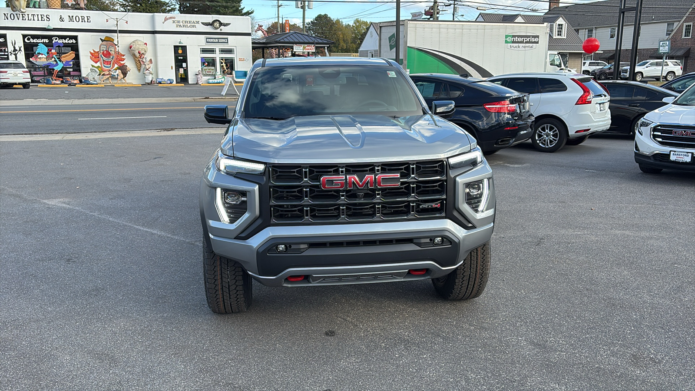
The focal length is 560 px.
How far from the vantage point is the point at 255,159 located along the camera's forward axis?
335cm

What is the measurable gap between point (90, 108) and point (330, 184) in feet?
70.6

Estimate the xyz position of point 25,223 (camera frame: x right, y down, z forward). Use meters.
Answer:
(-3.62, 0.32, 6.28)

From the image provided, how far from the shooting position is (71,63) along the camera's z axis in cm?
3884

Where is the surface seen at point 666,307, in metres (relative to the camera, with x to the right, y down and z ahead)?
(2.33, 0.82, 4.07)

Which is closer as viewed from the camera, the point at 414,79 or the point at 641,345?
the point at 641,345

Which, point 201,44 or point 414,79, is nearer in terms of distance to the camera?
point 414,79

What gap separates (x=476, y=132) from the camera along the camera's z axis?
9.86 metres

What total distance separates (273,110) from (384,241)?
6.41 ft

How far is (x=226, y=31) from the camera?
4231 centimetres

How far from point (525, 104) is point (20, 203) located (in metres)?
8.21

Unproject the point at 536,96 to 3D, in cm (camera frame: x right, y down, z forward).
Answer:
(393, -206, 1162)

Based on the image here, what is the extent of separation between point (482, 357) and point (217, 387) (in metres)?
1.57

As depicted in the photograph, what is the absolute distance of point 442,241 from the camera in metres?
3.39

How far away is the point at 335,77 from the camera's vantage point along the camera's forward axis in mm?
5113

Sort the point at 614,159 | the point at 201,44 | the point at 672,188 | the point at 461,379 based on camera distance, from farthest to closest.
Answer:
the point at 201,44
the point at 614,159
the point at 672,188
the point at 461,379

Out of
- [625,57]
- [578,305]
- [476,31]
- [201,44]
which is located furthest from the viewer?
[625,57]

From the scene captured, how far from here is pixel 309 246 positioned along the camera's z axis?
3275 mm

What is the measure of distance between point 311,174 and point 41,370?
1939 millimetres

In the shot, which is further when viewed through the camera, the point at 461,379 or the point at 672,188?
the point at 672,188

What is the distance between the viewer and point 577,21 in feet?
232

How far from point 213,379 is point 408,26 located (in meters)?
21.1

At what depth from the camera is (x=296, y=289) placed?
14.7ft
